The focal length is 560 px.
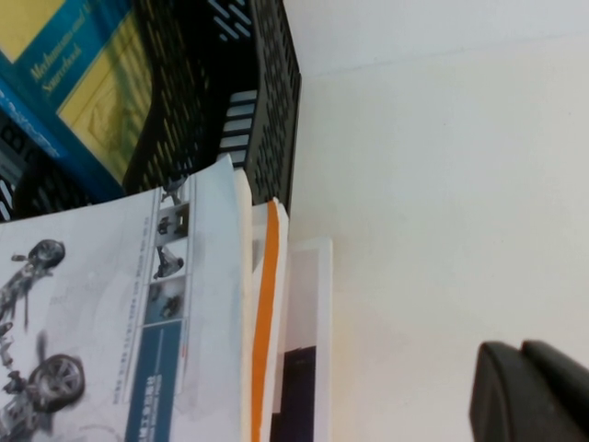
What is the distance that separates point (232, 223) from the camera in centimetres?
30.6

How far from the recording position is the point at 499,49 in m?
0.539

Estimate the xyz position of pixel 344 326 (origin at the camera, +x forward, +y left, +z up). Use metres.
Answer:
(0.381, -0.036, -0.064)

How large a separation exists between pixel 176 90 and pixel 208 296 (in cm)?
24.9

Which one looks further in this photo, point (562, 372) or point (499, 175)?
point (499, 175)

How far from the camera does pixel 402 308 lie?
37.9cm

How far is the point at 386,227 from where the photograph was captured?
16.87 inches

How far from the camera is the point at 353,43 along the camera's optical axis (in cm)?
55.3

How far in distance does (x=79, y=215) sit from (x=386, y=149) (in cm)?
26.1

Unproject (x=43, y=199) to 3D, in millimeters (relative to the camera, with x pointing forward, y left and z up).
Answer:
(407, 180, 25)

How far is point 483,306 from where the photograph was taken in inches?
14.47

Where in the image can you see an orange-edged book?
(264,314)

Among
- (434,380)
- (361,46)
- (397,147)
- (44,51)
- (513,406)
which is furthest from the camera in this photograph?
(361,46)

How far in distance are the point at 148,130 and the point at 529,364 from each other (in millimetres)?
359

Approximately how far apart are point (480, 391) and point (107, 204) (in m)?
0.285

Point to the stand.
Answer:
(268, 102)

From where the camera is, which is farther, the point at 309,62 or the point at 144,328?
the point at 309,62

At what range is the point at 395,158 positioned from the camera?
1.558ft

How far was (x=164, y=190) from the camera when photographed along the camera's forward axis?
1.117 feet
